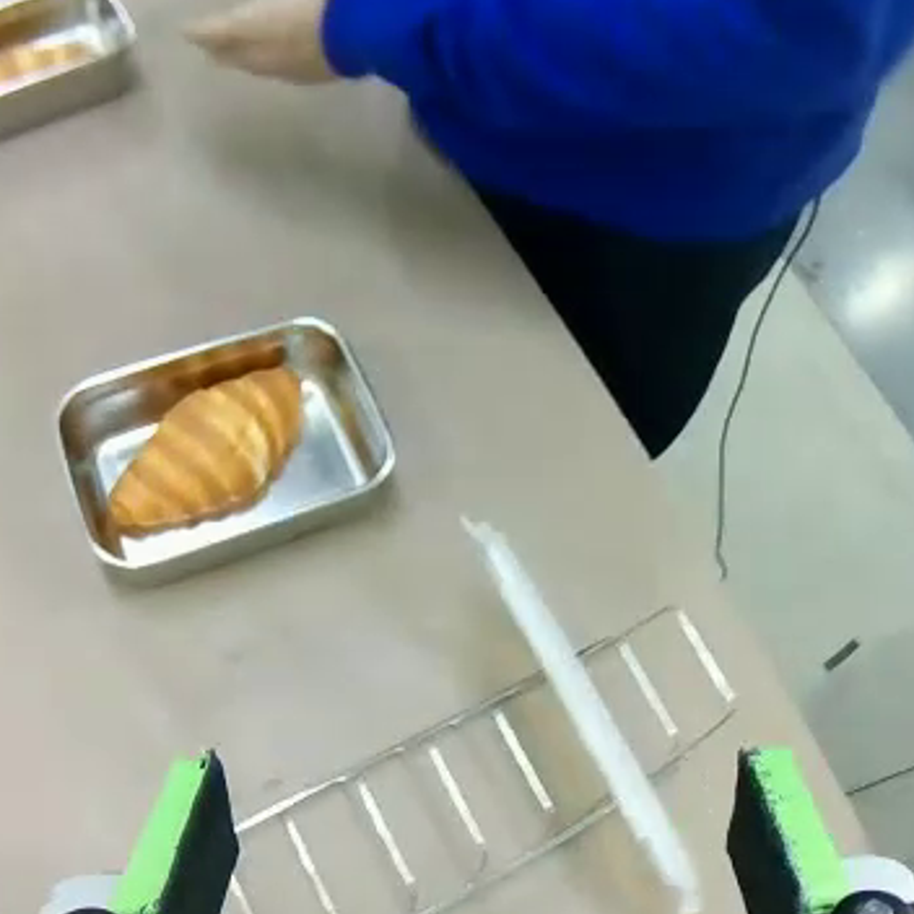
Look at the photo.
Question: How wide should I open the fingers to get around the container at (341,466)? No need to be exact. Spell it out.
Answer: thirteen centimetres

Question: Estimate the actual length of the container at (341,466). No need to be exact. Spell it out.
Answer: twenty centimetres

